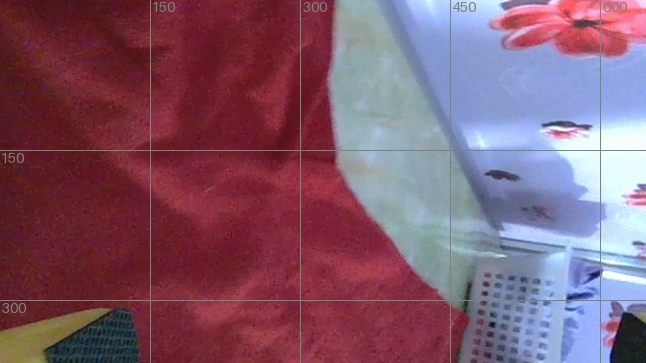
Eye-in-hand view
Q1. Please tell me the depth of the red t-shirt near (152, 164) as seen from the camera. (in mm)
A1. Roughly 149 millimeters

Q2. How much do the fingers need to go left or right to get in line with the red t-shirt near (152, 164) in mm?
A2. 67 millimeters to the left

